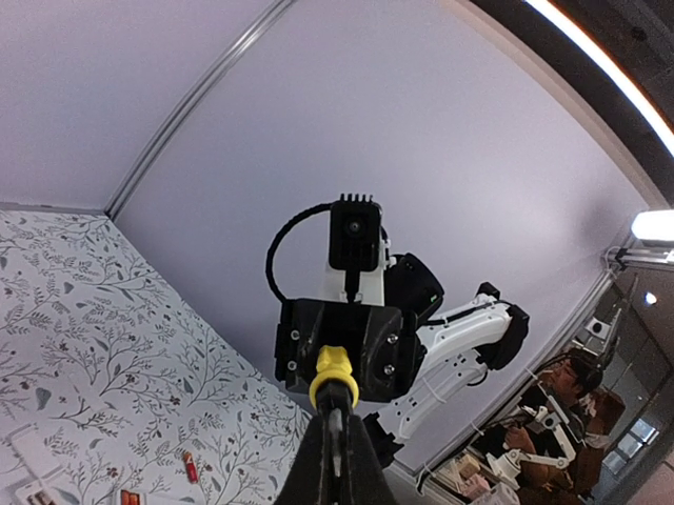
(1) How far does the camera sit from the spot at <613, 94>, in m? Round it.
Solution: 1.57 m
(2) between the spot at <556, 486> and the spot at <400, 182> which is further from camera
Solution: the spot at <556, 486>
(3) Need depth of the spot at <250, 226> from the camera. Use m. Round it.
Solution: 0.78 m
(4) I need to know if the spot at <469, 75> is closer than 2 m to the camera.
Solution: yep
